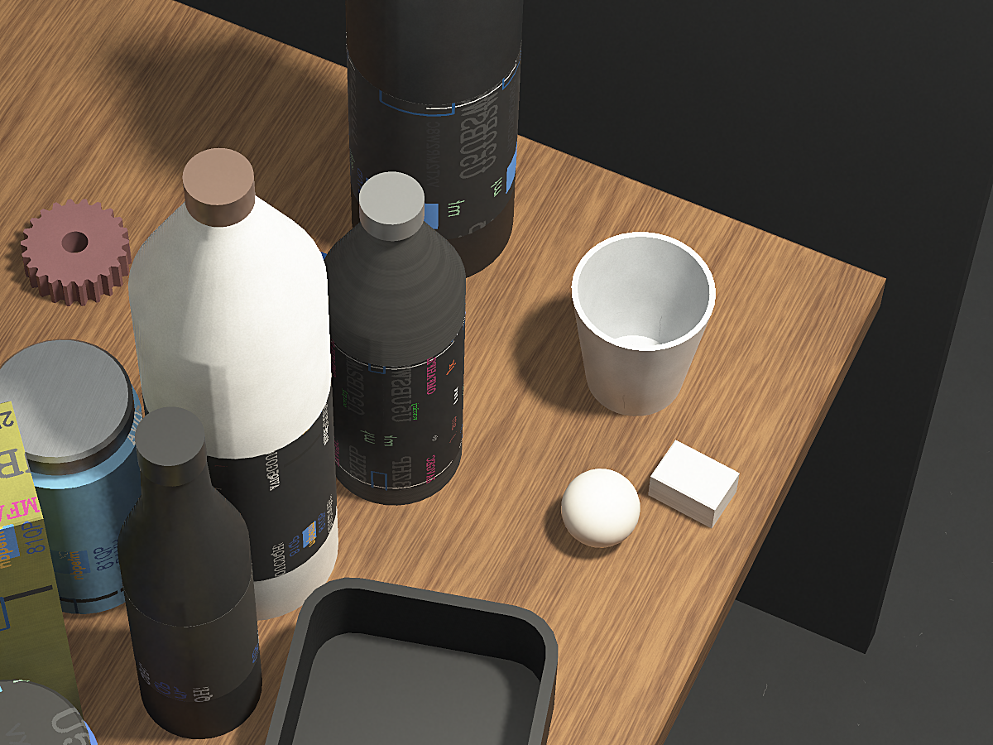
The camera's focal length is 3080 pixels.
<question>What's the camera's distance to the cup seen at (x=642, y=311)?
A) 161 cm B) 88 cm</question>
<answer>A</answer>
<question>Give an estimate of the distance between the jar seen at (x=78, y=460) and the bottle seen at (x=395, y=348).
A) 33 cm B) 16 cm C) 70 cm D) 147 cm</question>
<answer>B</answer>
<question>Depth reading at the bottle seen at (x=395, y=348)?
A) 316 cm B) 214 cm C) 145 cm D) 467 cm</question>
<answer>C</answer>
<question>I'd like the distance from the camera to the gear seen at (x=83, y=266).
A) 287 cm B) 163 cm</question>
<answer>B</answer>
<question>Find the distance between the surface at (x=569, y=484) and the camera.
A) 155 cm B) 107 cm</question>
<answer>A</answer>
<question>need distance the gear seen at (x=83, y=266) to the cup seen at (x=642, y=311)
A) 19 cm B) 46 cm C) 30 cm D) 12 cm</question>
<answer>C</answer>
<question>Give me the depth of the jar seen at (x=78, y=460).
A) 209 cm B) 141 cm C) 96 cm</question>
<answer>B</answer>
